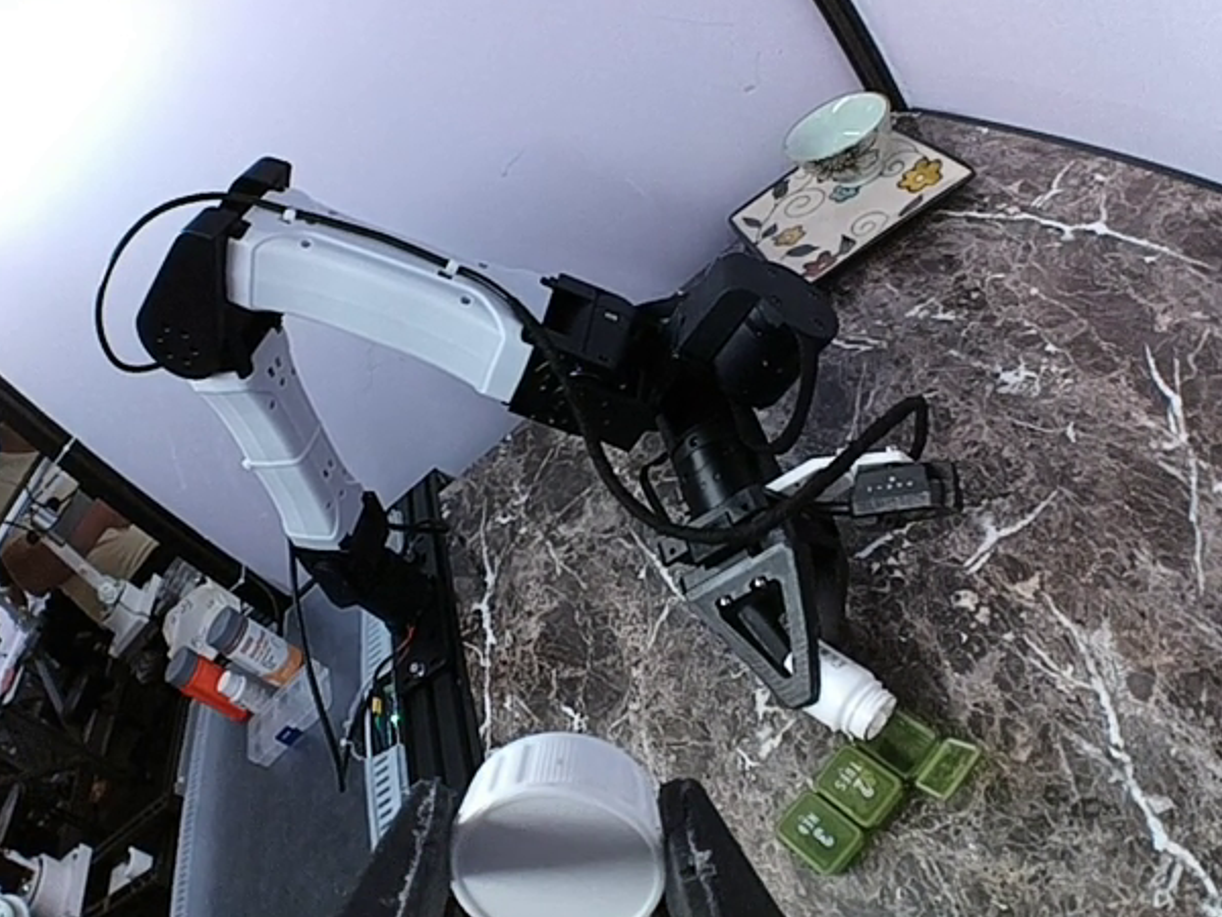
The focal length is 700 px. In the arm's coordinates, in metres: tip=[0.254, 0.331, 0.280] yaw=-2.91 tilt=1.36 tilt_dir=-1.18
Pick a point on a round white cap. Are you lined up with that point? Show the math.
Round white cap: pixel (557, 858)
Going straight down, the gripper lands at: (555, 812)
Gap right in the picture ≈ 0.007 m
Gap up in the picture ≈ -0.011 m
Picture right, in the arm's axes = (cos(yaw), sin(yaw)) = (cos(-2.91), sin(-2.91)) = (-0.973, -0.230)
Picture up, in the arm's axes = (-sin(yaw), cos(yaw)) = (0.230, -0.973)
Move = gap right × picture right + gap up × picture up = 0.007 × (-0.973, -0.230) + (-0.011) × (0.230, -0.973) = (-0.009, 0.009) m
New position = tip + move = (0.254, 0.331) + (-0.009, 0.009) = (0.245, 0.340) m
Distance to move = √((-0.009)² + 0.009²) = 0.013 m
Lined up (within 0.02 m)? 0.013 < 0.02, so yes
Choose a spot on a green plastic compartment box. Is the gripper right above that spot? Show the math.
Green plastic compartment box: pixel (813, 828)
Going straight down, the gripper lands at: (555, 812)
Gap right in the picture ≈ -0.032 m, ignoring height (the point only appears right of the landing spot because of the viewpoint)
Gap up in the picture ≈ 0.066 m, ignoring height (the point only appears below the landing spot because of the viewpoint)
Picture right, in the arm's axes = (cos(yaw), sin(yaw)) = (cos(-2.91), sin(-2.91)) = (-0.973, -0.230)
Picture up, in the arm's axes = (-sin(yaw), cos(yaw)) = (0.230, -0.973)
Move = gap right × picture right + gap up × picture up = -0.032 × (-0.973, -0.230) + 0.066 × (0.230, -0.973) = (0.046, -0.057) m
New position = tip + move = (0.254, 0.331) + (0.046, -0.057) = (0.300, 0.274) m
Distance to move = √(0.046² + (-0.057)²) = 0.073 m
Lined up (within 0.02 m)? 0.073 ≥ 0.02, so no
